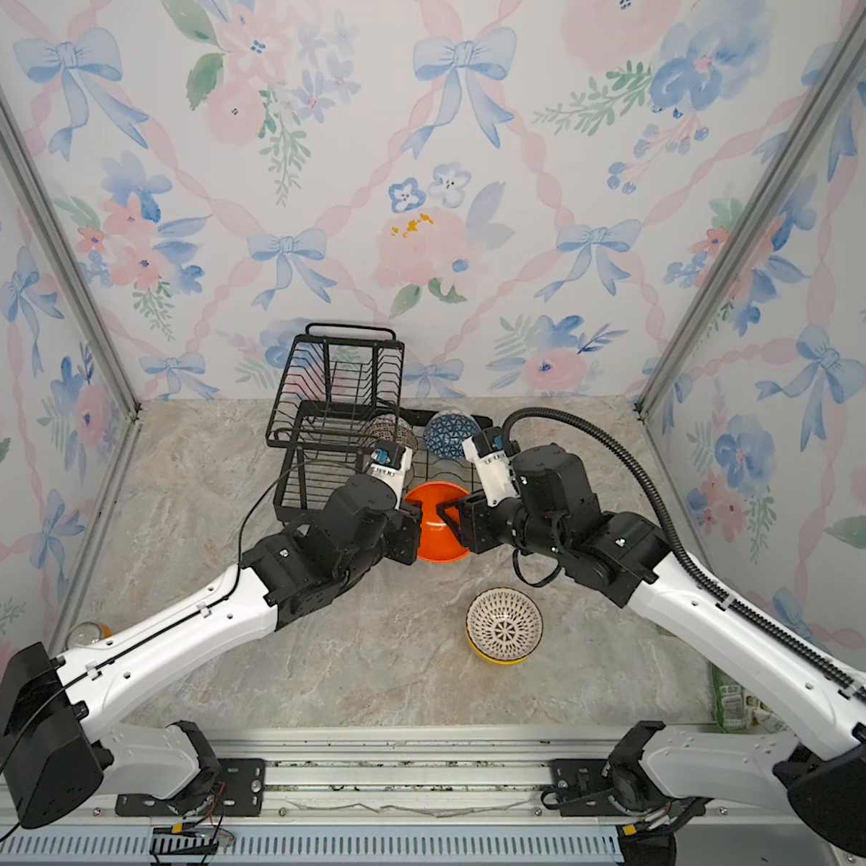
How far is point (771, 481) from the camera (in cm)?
90.3
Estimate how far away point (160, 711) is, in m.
0.817
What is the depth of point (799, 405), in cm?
83.8
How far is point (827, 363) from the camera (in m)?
0.792
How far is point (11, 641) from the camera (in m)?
0.832
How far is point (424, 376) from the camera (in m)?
1.216
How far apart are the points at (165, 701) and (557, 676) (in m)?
0.613
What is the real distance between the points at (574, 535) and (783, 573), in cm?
54.4
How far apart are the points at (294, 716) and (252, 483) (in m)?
0.455
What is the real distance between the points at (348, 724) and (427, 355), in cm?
74.4
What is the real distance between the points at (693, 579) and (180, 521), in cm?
84.5
